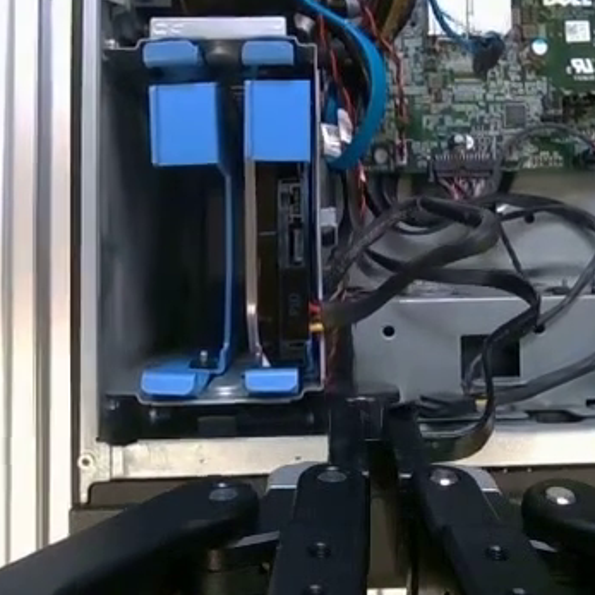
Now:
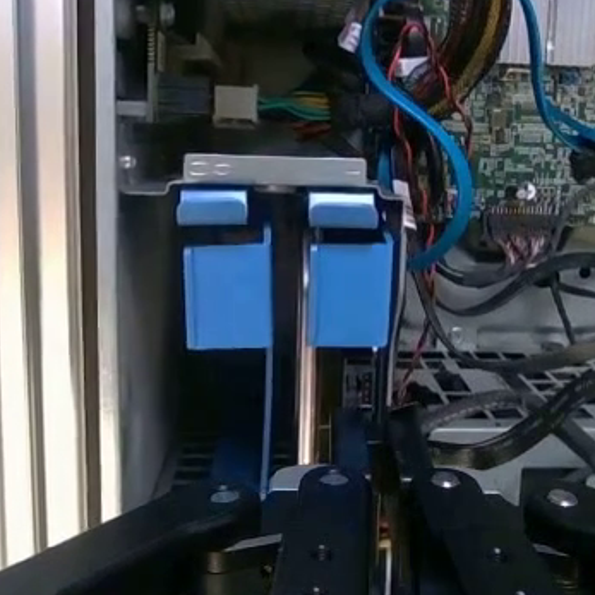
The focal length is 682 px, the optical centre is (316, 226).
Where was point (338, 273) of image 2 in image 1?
[268, 101]
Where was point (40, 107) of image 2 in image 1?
[55, 93]
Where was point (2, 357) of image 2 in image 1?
[16, 307]
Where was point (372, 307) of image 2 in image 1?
[296, 128]
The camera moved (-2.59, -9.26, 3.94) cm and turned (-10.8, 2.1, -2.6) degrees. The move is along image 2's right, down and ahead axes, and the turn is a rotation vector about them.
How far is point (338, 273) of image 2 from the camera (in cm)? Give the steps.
In image 1: (268, 101)
Lens distortion: small
With the camera's turn undone = (268, 101) rotated by (10.8, -2.1, 2.6) degrees = (248, -42)
Disparity in y = -42 - 273 = -315 px
Pixels from centre = -42 - 226 = -268 px
Depth = (focal length * move down - pixels from centre * move ahead) / disparity = (682 * (-9.26) - (-268) * 3.94) / (-315) = (-6315.32 - (-1055.92)) / (-315) = -5259.4 / (-315) = 16.7 cm
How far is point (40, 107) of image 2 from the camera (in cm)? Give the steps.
In image 1: (55, 93)
Lens distortion: small
With the camera's turn undone = (55, 93) rotated by (10.8, -2.1, 2.6) degrees = (19, -64)
Disparity in y = -64 - 107 = -171 px
Pixels from centre = -64 - 226 = -290 px
Depth = (focal length * move down - pixels from centre * move ahead) / disparity = (682 * (-9.26) - (-290) * 3.94) / (-171) = (-6315.32 - (-1142.6)) / (-171) = -5172.72 / (-171) = 30.2 cm
